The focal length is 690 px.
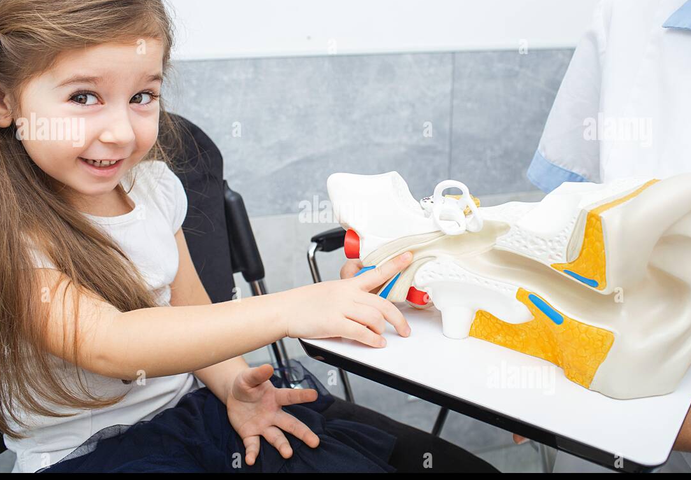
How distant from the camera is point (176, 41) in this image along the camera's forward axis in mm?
1373

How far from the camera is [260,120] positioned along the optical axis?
1512 millimetres

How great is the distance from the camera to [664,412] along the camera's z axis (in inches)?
23.3

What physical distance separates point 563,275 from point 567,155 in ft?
1.77

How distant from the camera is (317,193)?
1.61 metres

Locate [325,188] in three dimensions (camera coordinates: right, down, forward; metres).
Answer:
(-0.05, -0.12, 1.61)

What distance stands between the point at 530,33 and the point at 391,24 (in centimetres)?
37

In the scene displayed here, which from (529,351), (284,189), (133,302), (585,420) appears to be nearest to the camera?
(585,420)

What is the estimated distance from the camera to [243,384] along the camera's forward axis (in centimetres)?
87

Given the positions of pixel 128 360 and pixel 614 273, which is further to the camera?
pixel 128 360

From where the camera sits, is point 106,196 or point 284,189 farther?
point 284,189

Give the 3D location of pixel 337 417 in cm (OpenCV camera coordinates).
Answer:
(-1, 25, 96)

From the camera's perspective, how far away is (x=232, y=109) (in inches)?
58.2

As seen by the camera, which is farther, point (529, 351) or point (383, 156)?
point (383, 156)

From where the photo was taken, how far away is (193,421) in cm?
87

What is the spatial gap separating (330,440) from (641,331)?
394 millimetres

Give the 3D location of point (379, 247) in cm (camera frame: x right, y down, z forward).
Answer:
(4, 1, 74)

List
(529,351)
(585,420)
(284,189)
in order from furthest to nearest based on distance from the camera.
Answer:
(284,189)
(529,351)
(585,420)

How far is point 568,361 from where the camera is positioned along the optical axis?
64cm

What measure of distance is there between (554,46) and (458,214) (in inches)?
46.4

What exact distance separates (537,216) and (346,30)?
99cm

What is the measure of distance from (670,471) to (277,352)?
24.0 inches

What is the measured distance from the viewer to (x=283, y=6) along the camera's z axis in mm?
1462
